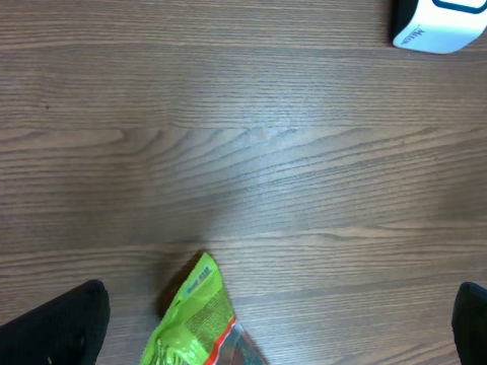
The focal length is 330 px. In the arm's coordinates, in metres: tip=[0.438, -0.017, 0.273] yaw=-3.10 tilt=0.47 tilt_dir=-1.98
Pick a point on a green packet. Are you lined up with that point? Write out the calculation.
Green packet: pixel (220, 344)
Spot straight below the gripper: (222, 203)
Offset right in the image ~ -0.005 m
Offset up in the image ~ -0.138 m
Image right, in the arm's axes = (cos(yaw), sin(yaw)) = (cos(-3.10), sin(-3.10)) = (-0.999, -0.042)
Image up, in the arm's axes = (-sin(yaw), cos(yaw)) = (0.042, -0.999)
Move = offset right * image right + offset up * image up = -0.005 * (-0.999, -0.042) + (-0.138) * (0.042, -0.999) = (-0.001, 0.138) m
New position = tip + move = (0.438, -0.017) + (-0.001, 0.138) = (0.437, 0.121) m
Distance to move = sqrt((-0.001)**2 + 0.138**2) = 0.138 m
Lined up (within 0.02 m)? 0.138 >= 0.02, so no
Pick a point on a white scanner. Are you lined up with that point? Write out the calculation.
White scanner: pixel (439, 24)
Spot straight below the gripper: (222, 203)
Offset right in the image ~ 0.222 m
Offset up in the image ~ 0.193 m
Image right, in the arm's axes = (cos(yaw), sin(yaw)) = (cos(-3.10), sin(-3.10)) = (-0.999, -0.042)
Image up, in the arm's axes = (-sin(yaw), cos(yaw)) = (0.042, -0.999)
Move = offset right * image right + offset up * image up = 0.222 * (-0.999, -0.042) + 0.193 * (0.042, -0.999) = (-0.214, -0.202) m
New position = tip + move = (0.438, -0.017) + (-0.214, -0.202) = (0.224, -0.219) m
Distance to move = sqrt((-0.214)**2 + (-0.202)**2) = 0.294 m
Lined up (within 0.02 m)? 0.294 >= 0.02, so no
